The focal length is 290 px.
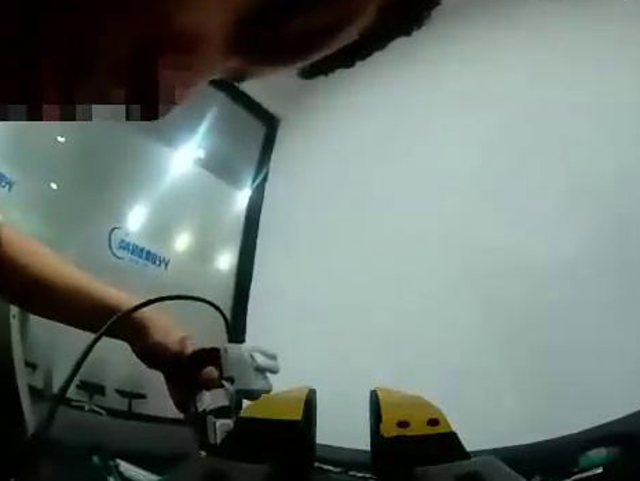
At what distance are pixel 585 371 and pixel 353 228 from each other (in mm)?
739

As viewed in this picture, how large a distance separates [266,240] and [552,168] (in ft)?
3.386

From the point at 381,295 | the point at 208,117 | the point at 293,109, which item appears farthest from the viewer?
the point at 293,109

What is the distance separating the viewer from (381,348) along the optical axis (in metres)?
0.672

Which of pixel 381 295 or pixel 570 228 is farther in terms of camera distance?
pixel 381 295

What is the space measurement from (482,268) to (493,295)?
70 mm

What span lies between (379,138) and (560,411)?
96.1 cm

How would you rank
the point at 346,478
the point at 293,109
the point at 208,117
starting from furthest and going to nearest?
the point at 293,109, the point at 208,117, the point at 346,478

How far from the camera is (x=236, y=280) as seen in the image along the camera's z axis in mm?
1142

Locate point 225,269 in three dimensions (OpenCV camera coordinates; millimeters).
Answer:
(-379, 111, 1113)

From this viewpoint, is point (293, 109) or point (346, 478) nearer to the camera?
point (346, 478)

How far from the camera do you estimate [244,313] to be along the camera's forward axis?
3.544ft

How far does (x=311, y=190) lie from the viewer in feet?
3.605

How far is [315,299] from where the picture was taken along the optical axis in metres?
0.877

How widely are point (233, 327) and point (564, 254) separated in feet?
3.560

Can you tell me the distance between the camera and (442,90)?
33.48 inches

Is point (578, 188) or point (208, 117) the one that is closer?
point (578, 188)

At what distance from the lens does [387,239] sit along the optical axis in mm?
785

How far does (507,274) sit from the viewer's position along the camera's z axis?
0.531 meters

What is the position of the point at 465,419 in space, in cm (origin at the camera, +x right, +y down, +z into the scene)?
(29.8, 37.5, 46.8)

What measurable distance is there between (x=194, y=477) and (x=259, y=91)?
1.705 meters

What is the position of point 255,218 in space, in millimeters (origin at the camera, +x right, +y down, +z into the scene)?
(-289, -99, 1277)

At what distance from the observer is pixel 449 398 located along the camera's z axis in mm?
512
